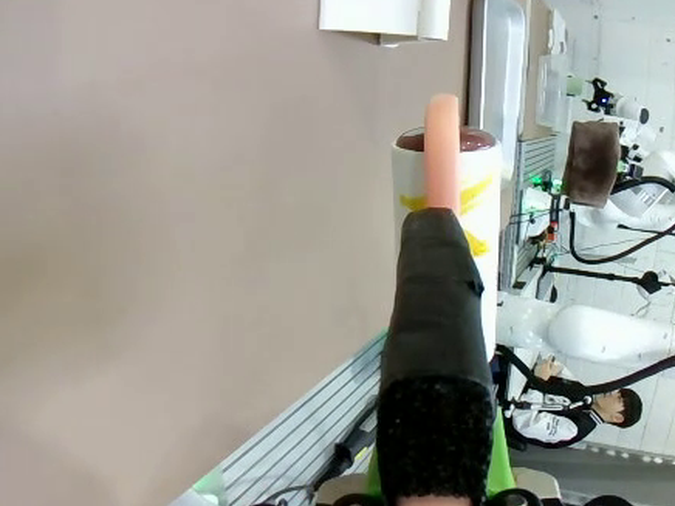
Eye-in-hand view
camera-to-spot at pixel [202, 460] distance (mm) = 404
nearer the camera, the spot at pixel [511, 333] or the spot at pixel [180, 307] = spot at pixel [180, 307]
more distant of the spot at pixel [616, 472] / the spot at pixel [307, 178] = spot at pixel [616, 472]
